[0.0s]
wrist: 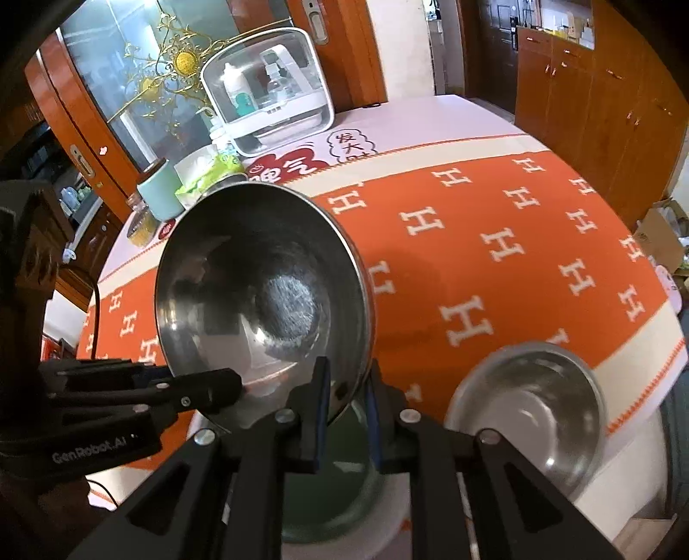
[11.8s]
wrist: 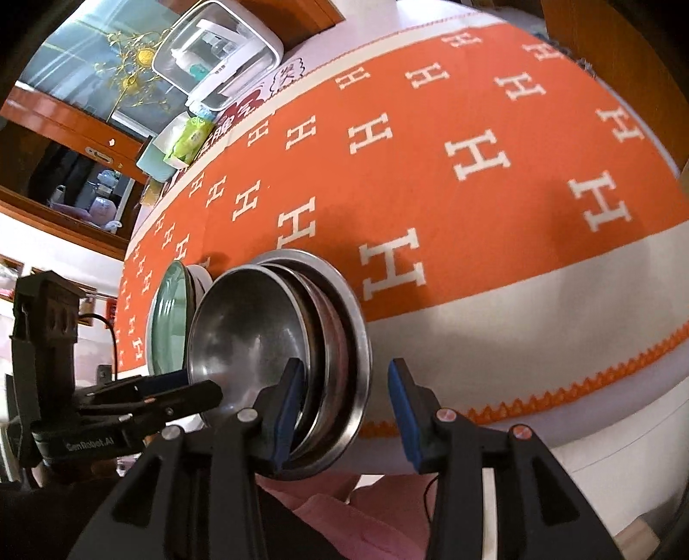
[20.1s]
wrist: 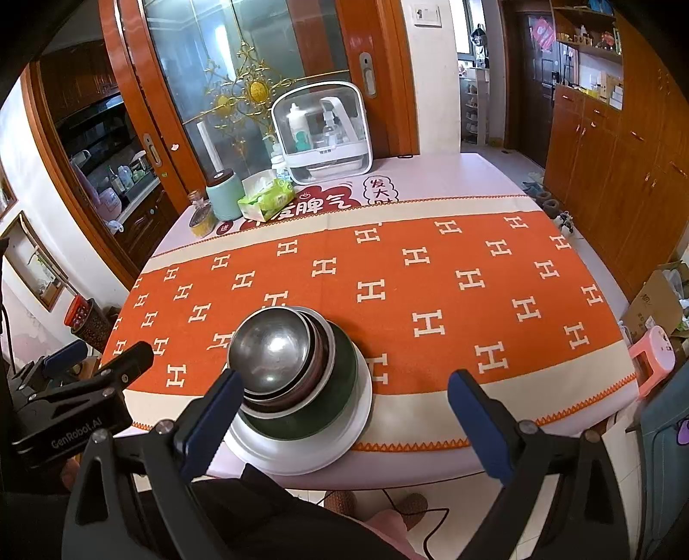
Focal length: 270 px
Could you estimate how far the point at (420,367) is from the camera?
0.34m
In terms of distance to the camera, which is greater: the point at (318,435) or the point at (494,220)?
the point at (494,220)
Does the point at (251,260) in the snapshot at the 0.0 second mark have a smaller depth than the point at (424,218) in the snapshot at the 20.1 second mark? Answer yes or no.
yes
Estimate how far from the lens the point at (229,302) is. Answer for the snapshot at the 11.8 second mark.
0.16m
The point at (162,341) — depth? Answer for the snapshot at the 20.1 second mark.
0.45m
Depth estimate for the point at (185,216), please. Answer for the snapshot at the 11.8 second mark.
0.41m
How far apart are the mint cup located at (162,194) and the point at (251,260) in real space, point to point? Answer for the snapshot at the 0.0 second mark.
0.50m
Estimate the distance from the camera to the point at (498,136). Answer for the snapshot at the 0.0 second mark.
0.41m
